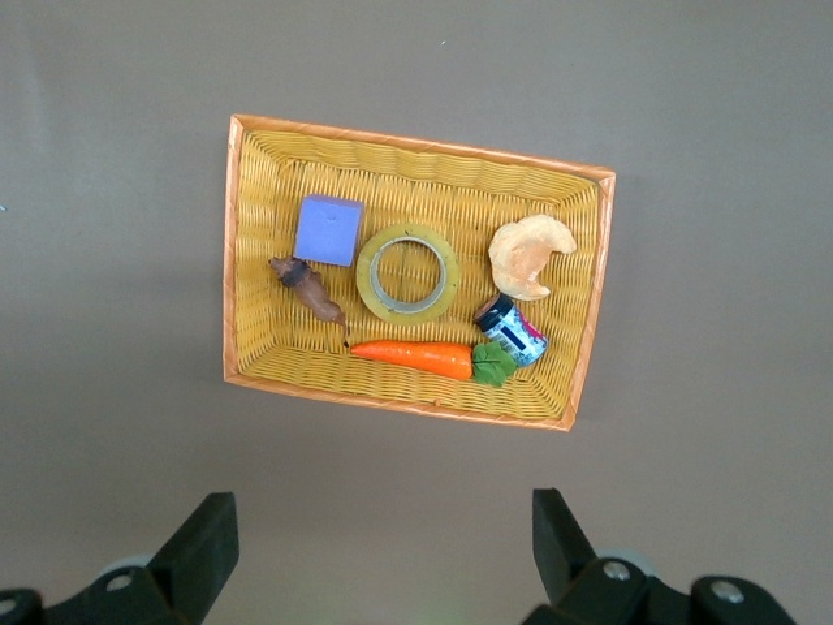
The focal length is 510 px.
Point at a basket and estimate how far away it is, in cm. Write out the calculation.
Position in the image: (464, 192)
Endpoints: (226, 249), (598, 302)
Size in the image = √((598 − 226)² + (302 − 249)²) = 376 px
Real size ≈ 39.6 cm
Distance from the camera = focal length × real size / size in the image = 510 × 39.6 / 376 = 53.7 cm
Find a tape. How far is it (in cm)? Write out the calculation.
Position in the image: (404, 313)
Endpoints: (357, 274), (458, 274)
Size in the image = 458 − 357 = 101 px
Real size ≈ 11.0 cm
Distance from the camera = focal length × real size / size in the image = 510 × 11.0 / 101 = 55.5 cm
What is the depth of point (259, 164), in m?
0.529
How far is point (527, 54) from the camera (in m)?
0.550
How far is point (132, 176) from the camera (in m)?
0.575
